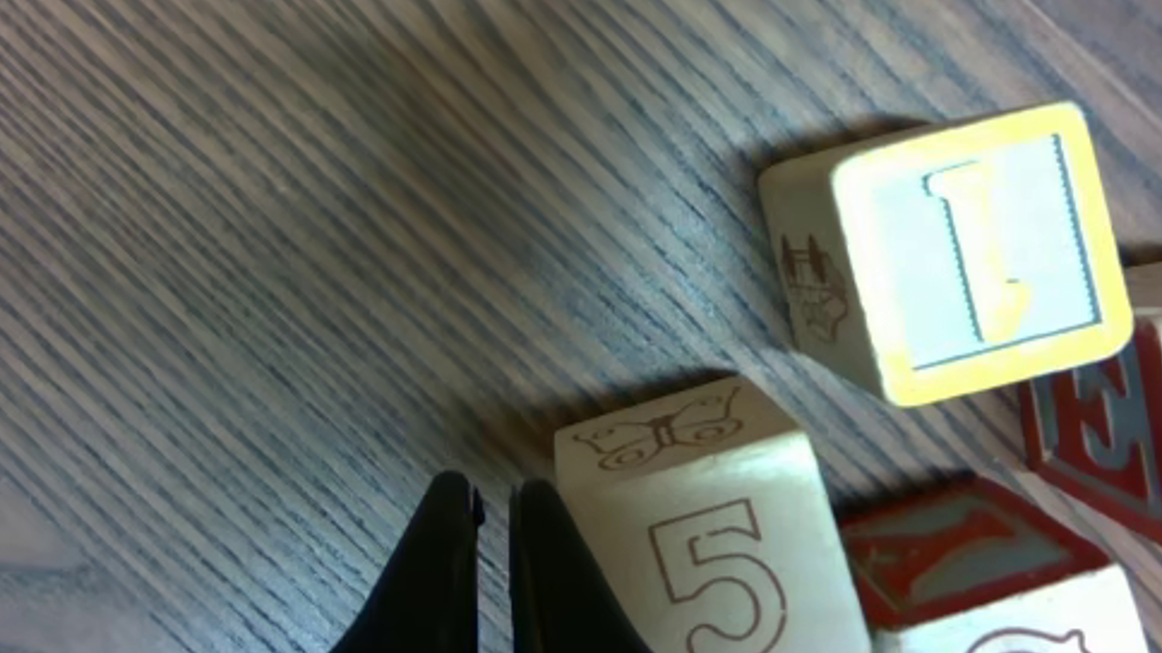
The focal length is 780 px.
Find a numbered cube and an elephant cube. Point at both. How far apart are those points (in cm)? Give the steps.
Numbered cube: at (939, 226), depth: about 8.8 cm
Elephant cube: at (1153, 426), depth: about 9.1 cm
Difference across the image: about 3.6 cm
Depth difference = 9.1 - 8.8 = 0.3 cm
Straight-line distance = sqrt(difference across the image^2 + depth difference^2) = sqrt(3.6^2 + 0.3^2) = 3.6 cm
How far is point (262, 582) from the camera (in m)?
0.123
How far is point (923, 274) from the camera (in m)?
0.088
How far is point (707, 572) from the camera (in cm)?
9.0
